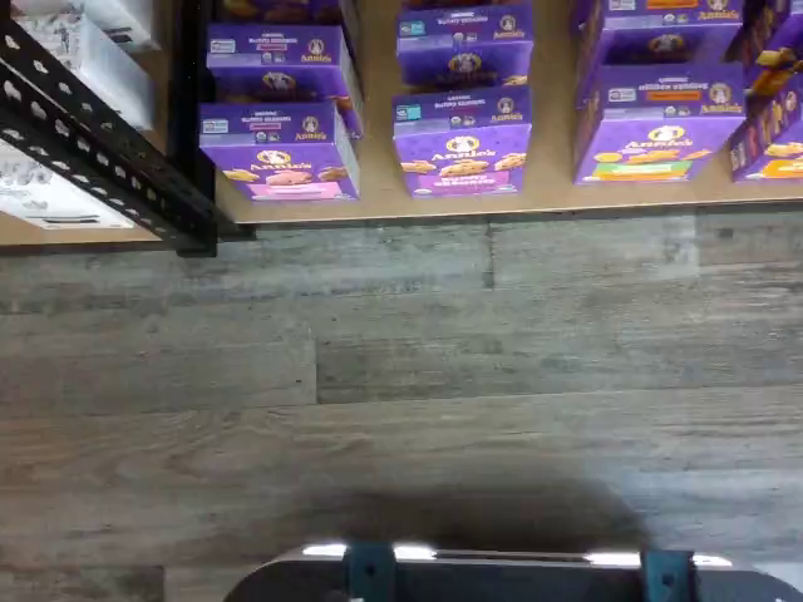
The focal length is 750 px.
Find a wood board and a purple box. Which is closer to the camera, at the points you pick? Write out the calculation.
Wood board: at (550, 191), depth ≈ 94.0 cm
Purple box: at (461, 141), depth ≈ 77.4 cm
Compare the depths: 77.4 < 94.0
Closer to the camera: purple box
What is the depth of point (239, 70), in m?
0.79
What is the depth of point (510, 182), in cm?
89.9
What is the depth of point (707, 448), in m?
0.94
